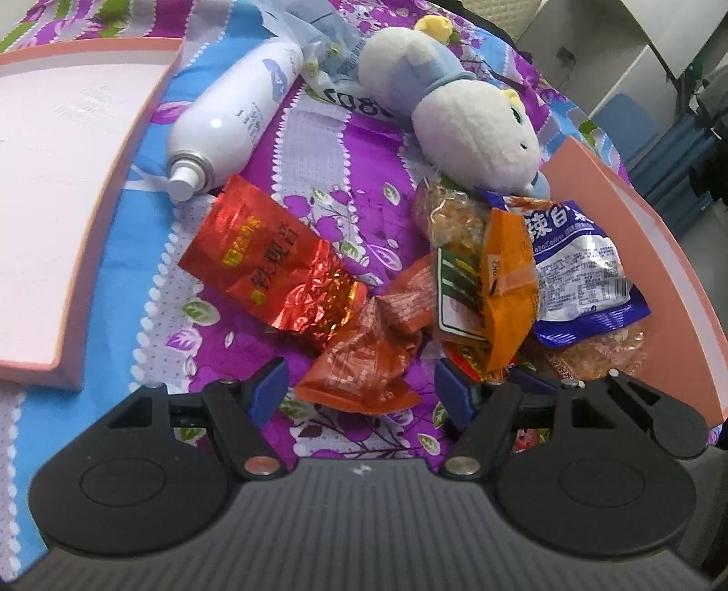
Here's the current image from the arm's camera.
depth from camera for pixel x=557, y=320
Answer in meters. Around 0.213 m.
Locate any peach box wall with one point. x=637, y=254
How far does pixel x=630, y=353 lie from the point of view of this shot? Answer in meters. Around 0.201 m.
